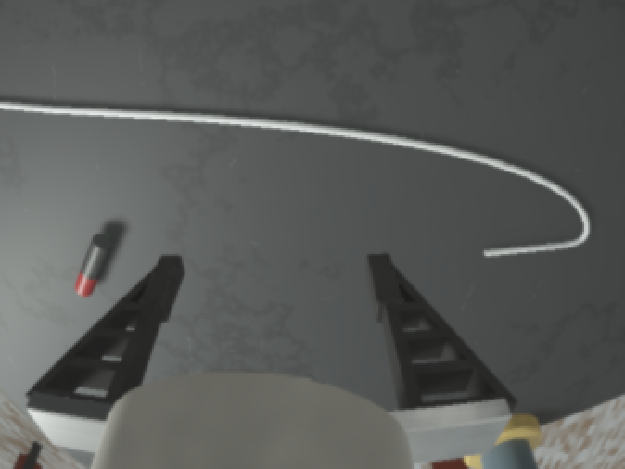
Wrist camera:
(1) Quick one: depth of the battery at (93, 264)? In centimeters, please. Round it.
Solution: around 25 centimeters
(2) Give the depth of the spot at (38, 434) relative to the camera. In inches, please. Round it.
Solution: around 80 inches
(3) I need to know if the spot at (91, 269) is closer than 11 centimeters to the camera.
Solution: nope
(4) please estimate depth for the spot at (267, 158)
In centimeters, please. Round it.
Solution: around 23 centimeters
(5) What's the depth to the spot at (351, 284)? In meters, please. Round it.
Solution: around 0.28 meters
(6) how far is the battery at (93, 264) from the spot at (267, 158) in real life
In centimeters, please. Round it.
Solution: around 13 centimeters
